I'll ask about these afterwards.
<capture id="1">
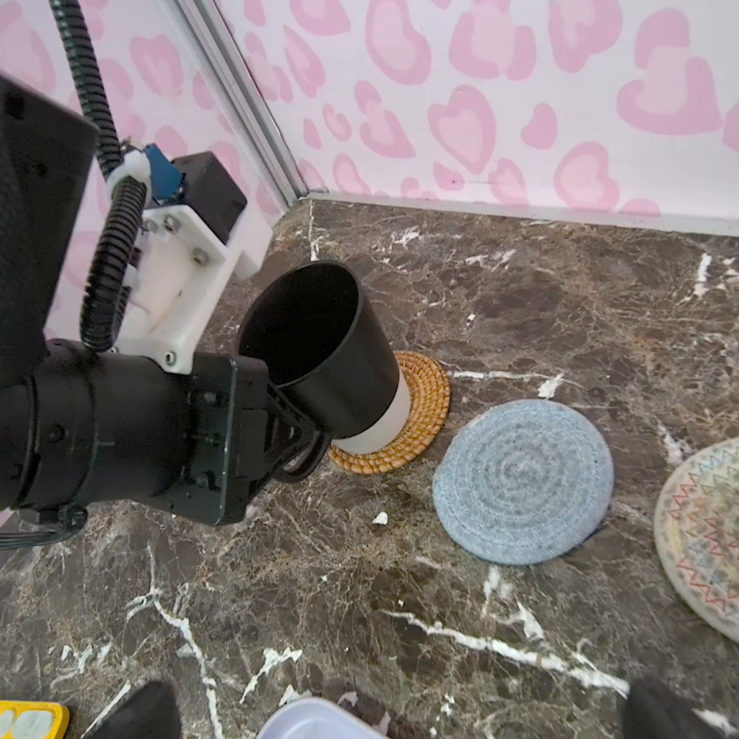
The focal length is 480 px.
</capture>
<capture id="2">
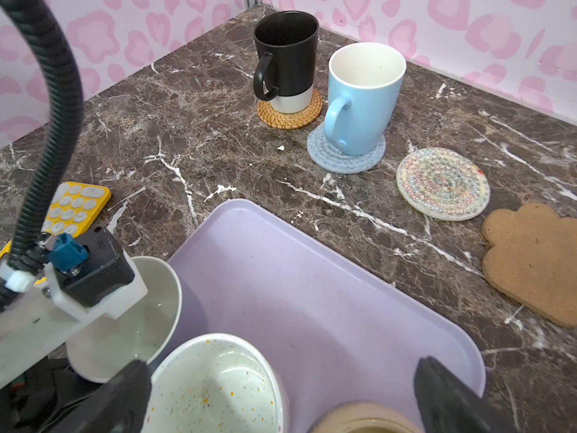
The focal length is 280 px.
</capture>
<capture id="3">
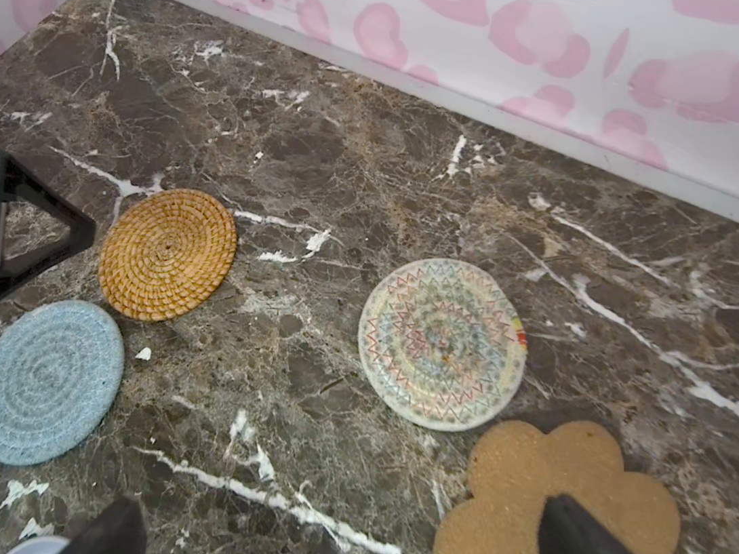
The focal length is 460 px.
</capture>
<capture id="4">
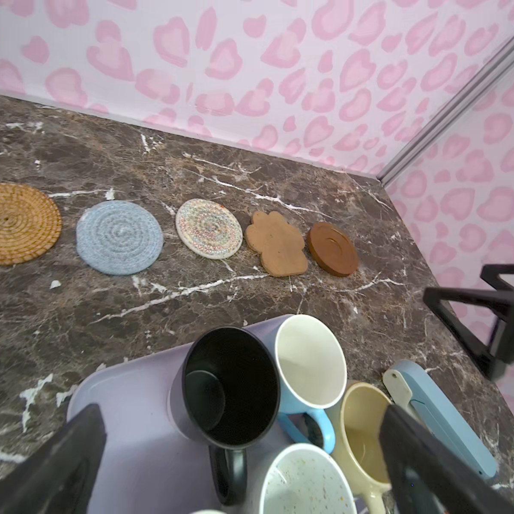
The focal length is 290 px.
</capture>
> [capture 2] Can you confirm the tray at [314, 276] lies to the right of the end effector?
Yes
